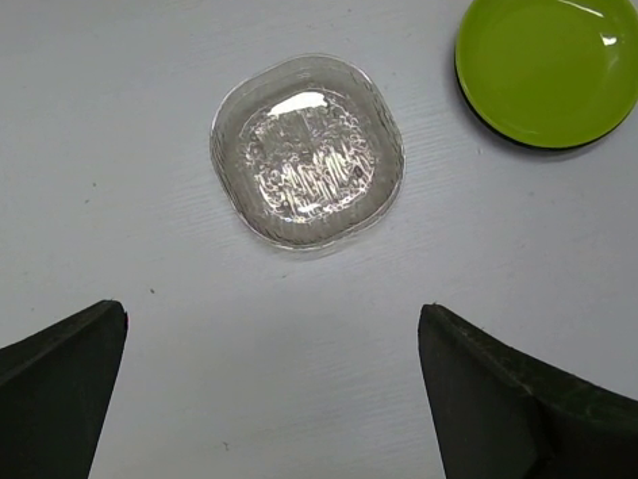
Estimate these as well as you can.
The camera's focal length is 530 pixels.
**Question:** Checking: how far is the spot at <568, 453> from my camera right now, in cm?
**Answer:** 7.0 centimetres or so.

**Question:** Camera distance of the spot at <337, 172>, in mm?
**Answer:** Looks like 444 millimetres.

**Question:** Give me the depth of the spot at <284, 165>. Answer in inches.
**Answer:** The camera is 17.5 inches from the spot at <284, 165>.

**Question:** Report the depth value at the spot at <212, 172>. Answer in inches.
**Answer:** The depth is 17.5 inches.

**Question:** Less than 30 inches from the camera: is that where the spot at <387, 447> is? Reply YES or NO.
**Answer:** YES

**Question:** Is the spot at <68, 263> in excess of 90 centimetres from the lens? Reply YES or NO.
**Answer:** NO

